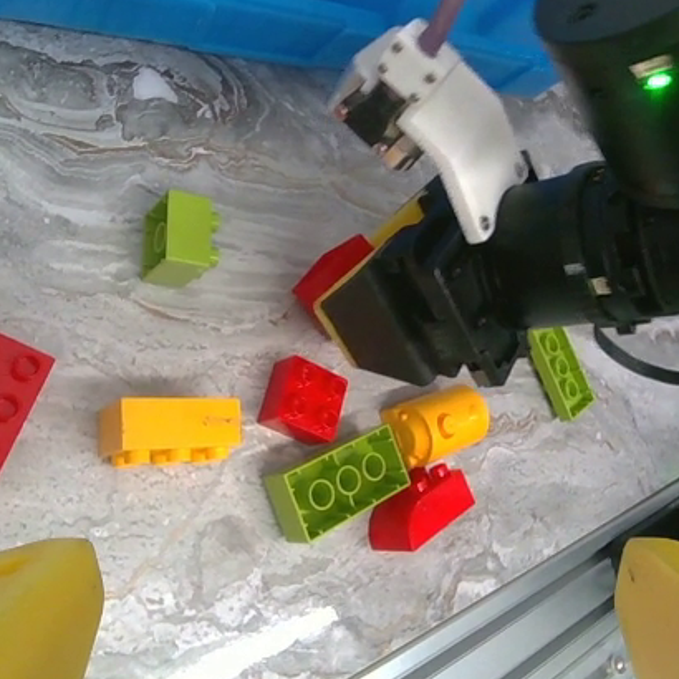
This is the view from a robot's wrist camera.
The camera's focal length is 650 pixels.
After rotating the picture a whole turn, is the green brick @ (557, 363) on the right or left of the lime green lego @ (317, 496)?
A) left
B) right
B
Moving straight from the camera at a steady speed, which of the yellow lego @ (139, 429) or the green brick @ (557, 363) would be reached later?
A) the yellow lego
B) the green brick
B
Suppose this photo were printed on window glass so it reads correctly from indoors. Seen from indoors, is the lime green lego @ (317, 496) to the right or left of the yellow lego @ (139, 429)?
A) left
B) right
B
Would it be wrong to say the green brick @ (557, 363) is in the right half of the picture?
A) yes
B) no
B
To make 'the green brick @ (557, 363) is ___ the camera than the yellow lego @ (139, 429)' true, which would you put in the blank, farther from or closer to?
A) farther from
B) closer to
A
